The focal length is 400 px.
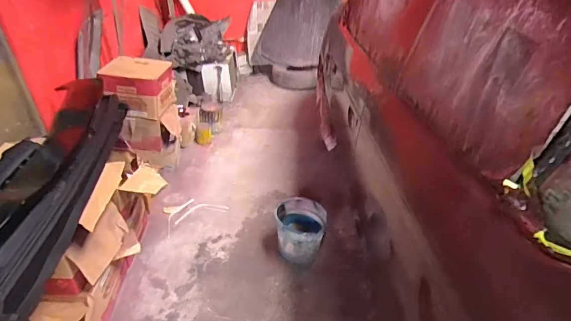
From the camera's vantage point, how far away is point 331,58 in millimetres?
2089

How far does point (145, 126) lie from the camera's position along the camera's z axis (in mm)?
2043

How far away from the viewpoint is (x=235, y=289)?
70.94 inches

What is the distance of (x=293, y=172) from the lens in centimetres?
249.8

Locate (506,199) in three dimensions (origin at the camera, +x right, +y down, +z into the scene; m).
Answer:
(0.342, 0.061, 0.637)

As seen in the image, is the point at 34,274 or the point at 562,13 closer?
the point at 562,13

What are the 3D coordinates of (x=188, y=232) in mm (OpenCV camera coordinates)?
(-510, 376, 2053)

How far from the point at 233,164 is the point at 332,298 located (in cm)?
99.1

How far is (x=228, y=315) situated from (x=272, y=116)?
5.271 feet

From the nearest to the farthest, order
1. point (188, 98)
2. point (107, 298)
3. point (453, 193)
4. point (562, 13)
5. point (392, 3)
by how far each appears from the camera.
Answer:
point (562, 13)
point (453, 193)
point (392, 3)
point (107, 298)
point (188, 98)

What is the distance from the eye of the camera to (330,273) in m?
1.931

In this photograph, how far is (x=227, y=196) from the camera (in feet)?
7.258

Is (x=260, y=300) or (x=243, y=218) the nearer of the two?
(x=260, y=300)

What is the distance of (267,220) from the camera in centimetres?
209.7

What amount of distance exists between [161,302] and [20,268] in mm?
776

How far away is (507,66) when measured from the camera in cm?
70.5

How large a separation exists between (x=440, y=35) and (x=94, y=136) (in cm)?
114.6

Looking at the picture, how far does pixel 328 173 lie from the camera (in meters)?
2.486

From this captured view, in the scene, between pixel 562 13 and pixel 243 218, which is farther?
pixel 243 218

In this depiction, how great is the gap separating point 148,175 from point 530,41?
1358mm

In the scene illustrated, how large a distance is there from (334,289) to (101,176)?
45.37 inches

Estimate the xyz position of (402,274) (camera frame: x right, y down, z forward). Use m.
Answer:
(0.314, 0.308, 1.085)

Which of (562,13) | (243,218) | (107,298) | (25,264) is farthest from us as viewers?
(243,218)
